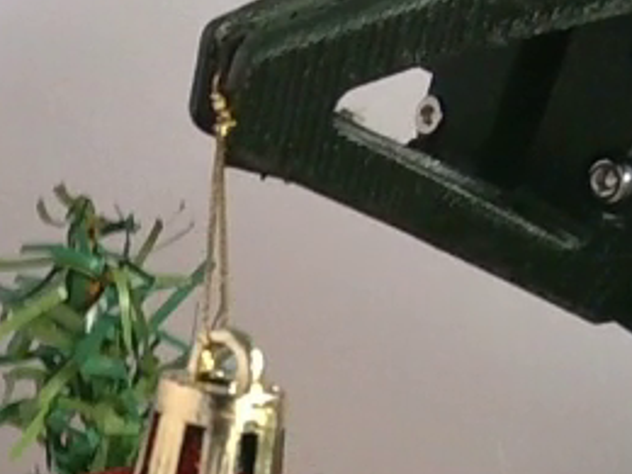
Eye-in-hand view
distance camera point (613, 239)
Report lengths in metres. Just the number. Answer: 0.158
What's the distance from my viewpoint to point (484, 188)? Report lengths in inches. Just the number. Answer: 6.1
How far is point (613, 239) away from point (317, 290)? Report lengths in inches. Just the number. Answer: 19.9
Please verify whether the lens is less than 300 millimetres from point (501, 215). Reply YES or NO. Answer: YES
